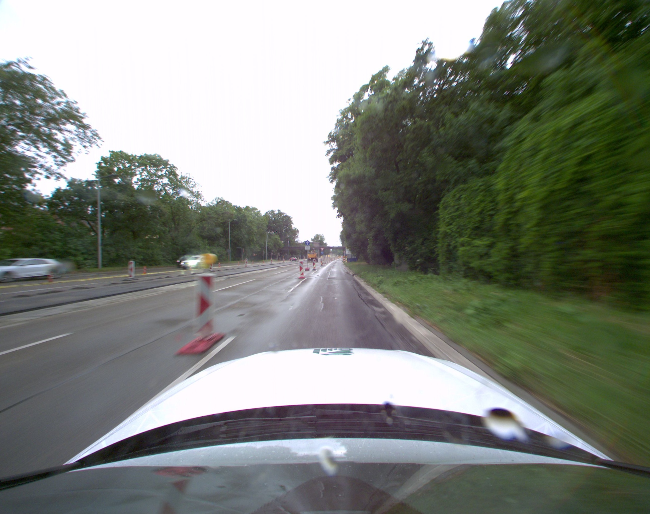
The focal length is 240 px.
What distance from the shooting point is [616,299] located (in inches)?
167

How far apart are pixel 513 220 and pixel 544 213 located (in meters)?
1.50

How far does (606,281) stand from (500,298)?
5.40 ft

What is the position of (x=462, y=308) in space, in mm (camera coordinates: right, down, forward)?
(2831, 1119, 5170)

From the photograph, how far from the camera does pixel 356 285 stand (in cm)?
1256

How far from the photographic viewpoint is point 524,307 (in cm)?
430

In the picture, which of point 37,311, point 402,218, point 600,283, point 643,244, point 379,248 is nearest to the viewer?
point 643,244

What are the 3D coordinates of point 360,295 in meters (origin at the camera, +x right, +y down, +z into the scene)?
(1.19, 1.50, 9.19)

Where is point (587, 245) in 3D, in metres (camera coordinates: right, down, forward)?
(4.86, -0.19, 4.58)

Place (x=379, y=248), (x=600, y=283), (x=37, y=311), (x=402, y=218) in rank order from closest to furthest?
(x=600, y=283)
(x=37, y=311)
(x=402, y=218)
(x=379, y=248)

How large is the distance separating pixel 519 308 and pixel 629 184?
2582 mm

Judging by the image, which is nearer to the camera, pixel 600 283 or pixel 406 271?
pixel 600 283

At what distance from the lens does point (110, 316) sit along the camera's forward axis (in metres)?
6.39

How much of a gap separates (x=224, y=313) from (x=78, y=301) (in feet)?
28.1

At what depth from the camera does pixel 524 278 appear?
6.88 m

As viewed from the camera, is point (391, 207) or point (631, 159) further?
point (391, 207)

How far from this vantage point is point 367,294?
31.5 feet

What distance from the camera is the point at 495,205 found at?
28.6 feet

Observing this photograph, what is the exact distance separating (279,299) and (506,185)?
7983 millimetres

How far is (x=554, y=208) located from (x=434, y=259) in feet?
31.0

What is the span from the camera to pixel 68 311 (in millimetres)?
7341

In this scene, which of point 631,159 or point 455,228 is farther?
point 455,228

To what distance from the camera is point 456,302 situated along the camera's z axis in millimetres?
5444
